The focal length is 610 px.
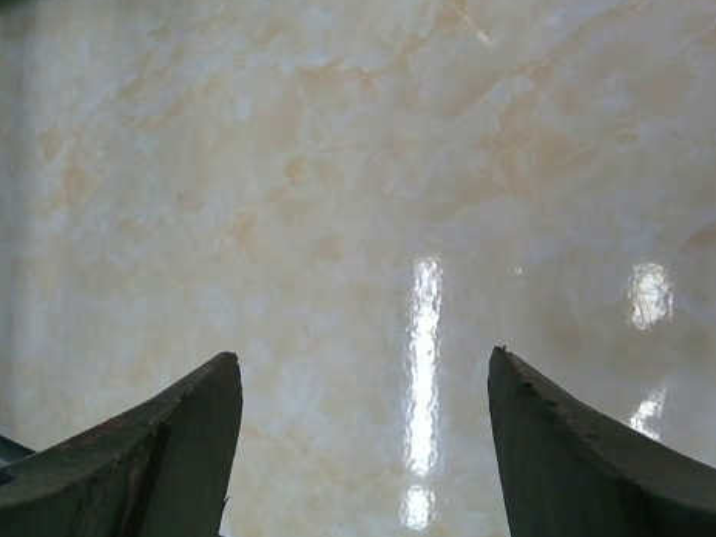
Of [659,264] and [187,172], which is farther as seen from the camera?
[187,172]

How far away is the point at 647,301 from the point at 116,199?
1.131ft

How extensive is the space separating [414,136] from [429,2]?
6.0 cm

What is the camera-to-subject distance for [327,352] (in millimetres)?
303

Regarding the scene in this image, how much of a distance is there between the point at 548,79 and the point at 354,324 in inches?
5.51

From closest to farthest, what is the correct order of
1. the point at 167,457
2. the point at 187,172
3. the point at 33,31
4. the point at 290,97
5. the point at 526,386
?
1. the point at 167,457
2. the point at 526,386
3. the point at 290,97
4. the point at 187,172
5. the point at 33,31

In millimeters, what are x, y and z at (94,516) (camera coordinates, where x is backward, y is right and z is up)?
(-72, -31, -29)

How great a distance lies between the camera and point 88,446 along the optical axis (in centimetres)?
8.8

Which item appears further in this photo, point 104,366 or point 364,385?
point 104,366

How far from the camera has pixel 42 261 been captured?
0.48m

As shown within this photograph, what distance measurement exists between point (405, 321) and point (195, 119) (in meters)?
0.19

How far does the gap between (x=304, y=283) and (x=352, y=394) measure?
62 mm

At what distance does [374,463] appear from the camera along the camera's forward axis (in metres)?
0.28

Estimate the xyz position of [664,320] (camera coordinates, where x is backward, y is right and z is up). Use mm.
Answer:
(-210, 109, -18)

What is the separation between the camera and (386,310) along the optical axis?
0.925 ft

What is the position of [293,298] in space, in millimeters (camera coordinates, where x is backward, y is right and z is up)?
(-318, -33, -16)

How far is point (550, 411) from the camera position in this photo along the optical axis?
105 millimetres

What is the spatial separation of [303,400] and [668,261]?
18.6cm

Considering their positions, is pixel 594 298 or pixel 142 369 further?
pixel 142 369

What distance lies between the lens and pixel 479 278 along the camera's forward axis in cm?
25.4

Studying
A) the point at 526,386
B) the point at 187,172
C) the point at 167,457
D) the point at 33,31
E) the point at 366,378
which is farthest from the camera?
the point at 33,31

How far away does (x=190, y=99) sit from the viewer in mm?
374

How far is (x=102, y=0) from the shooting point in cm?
43.7
